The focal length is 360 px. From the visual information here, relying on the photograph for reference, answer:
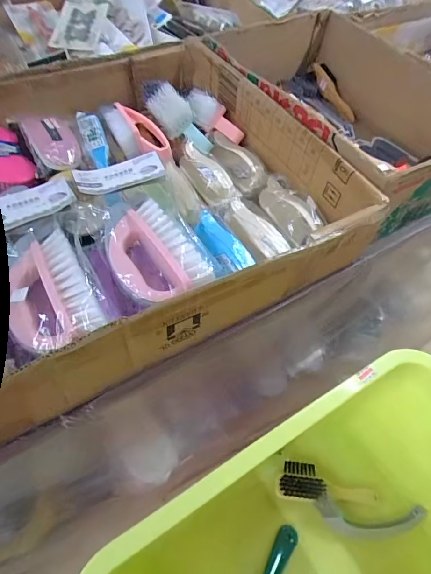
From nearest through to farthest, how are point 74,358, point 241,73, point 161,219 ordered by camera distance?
point 74,358
point 161,219
point 241,73

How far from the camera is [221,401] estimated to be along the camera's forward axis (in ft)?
2.983

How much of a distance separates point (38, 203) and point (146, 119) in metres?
0.280

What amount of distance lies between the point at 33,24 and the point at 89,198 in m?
0.645

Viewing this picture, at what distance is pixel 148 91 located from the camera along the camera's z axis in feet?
2.131

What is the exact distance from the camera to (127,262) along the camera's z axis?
1.366 feet

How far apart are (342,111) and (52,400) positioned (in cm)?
80.3

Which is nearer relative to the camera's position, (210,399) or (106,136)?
(106,136)

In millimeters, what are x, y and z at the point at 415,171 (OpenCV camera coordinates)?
(261, -150, 475)

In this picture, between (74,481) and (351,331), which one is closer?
(74,481)

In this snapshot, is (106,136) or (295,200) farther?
(106,136)

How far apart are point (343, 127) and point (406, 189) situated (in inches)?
13.11

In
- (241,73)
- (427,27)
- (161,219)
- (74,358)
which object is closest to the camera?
(74,358)

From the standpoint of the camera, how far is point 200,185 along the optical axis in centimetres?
60.7

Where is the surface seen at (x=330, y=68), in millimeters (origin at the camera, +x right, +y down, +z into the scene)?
(250, -477, 794)

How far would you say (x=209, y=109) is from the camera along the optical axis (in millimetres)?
645

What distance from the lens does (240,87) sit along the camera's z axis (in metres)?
0.601

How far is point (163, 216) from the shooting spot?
43.6cm

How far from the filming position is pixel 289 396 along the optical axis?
1.011m

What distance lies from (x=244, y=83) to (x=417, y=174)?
306 millimetres

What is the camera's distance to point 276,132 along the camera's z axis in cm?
56.7

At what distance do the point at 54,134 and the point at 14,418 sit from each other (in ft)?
1.341

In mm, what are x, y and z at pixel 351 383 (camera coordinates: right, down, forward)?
(165, 117, 442)
